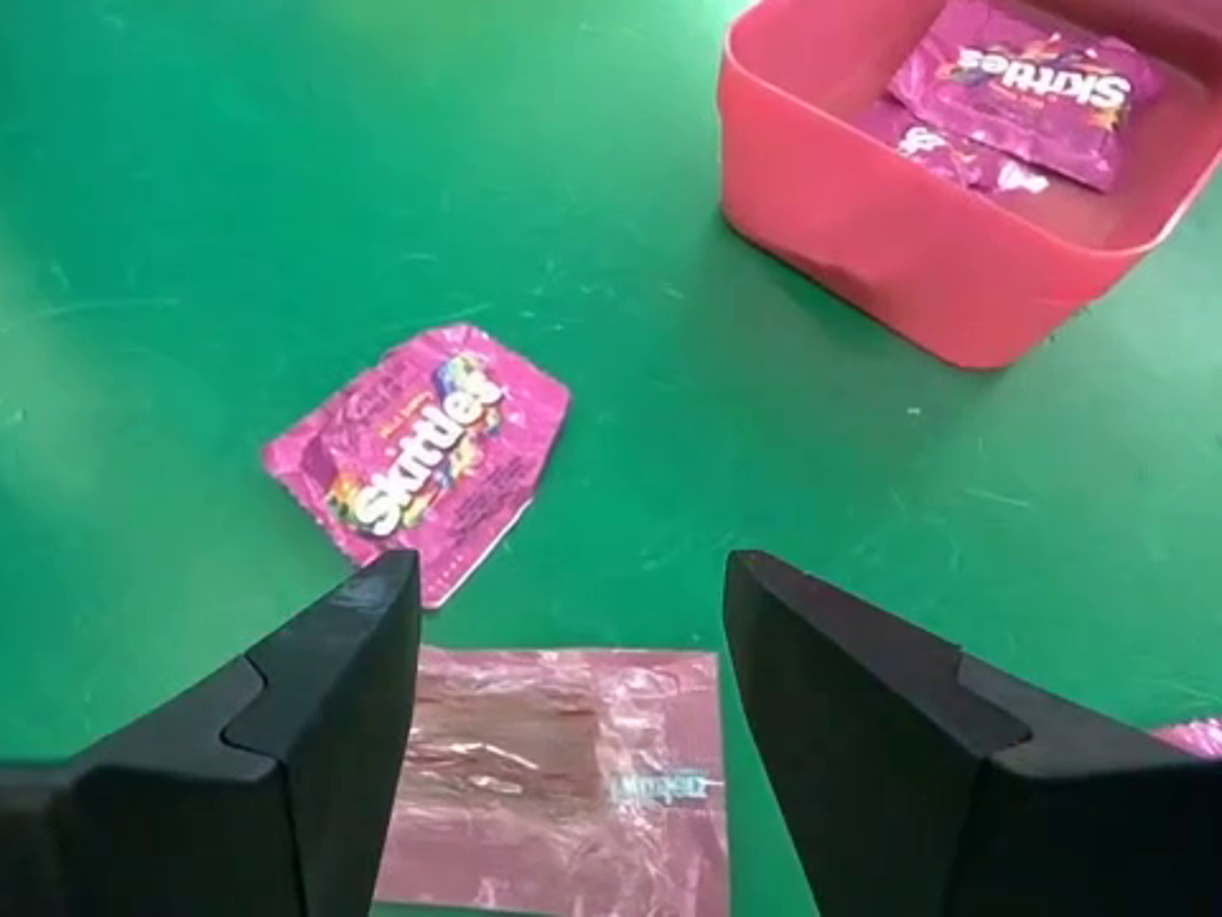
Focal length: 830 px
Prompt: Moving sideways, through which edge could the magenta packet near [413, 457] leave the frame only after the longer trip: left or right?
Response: right

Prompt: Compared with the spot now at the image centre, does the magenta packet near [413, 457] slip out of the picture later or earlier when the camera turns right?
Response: earlier

